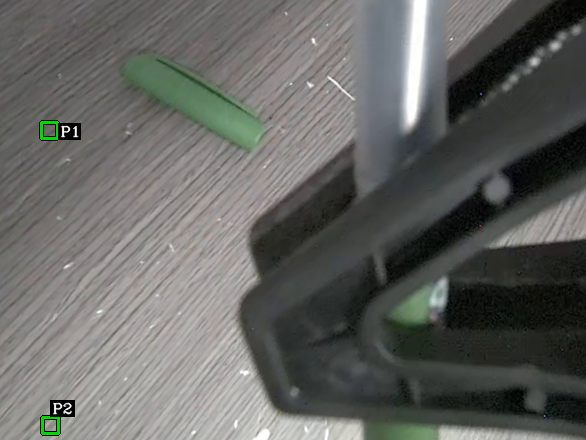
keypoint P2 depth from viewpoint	225 millimeters.
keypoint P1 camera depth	243 millimeters.
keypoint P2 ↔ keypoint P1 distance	101 millimeters.
